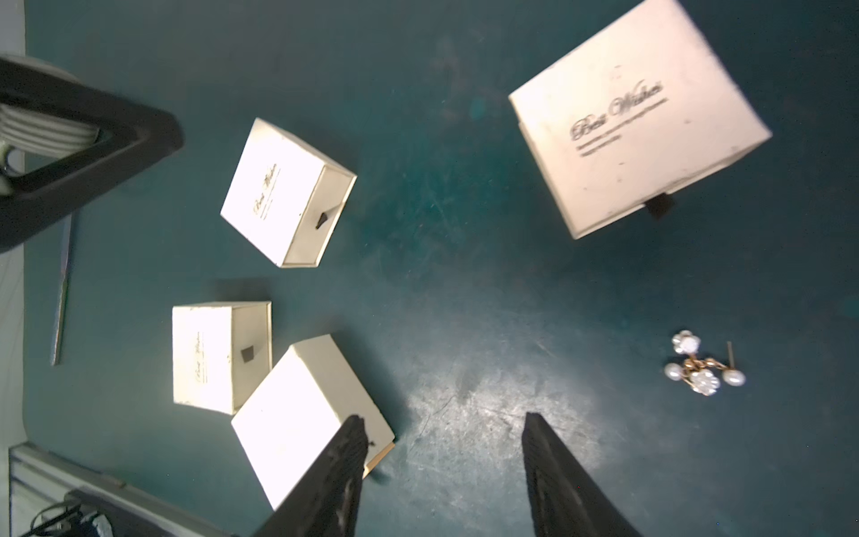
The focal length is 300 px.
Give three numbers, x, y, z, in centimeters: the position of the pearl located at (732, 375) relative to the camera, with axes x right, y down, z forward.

(14.8, 5.1, 14.8)

